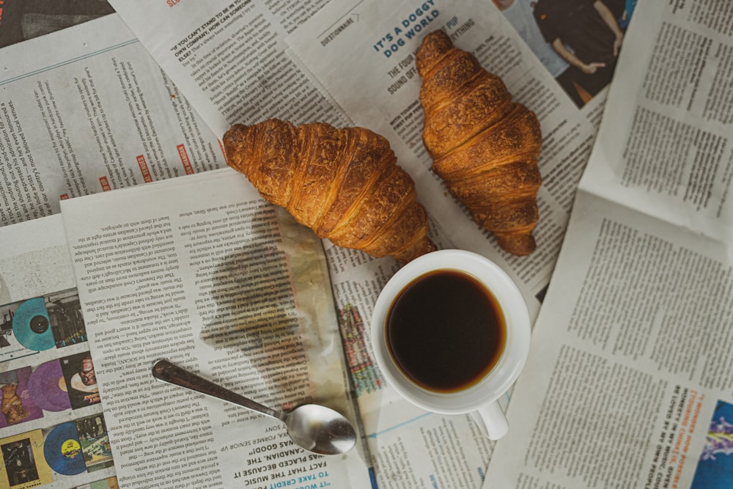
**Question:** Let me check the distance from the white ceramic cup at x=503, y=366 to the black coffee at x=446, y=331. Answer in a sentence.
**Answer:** The white ceramic cup at x=503, y=366 and the black coffee at x=446, y=331 sit about 3.9 cm from each other.

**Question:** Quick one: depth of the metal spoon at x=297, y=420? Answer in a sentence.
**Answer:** In camera coordinates, the metal spoon at x=297, y=420 has a depth of 35.0 cm.

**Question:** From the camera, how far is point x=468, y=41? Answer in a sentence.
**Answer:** The camera sees point x=468, y=41 at a depth of 36.4 cm.

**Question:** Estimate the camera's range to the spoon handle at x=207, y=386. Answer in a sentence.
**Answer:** In camera coordinates, the spoon handle at x=207, y=386 has a depth of 34.6 cm.

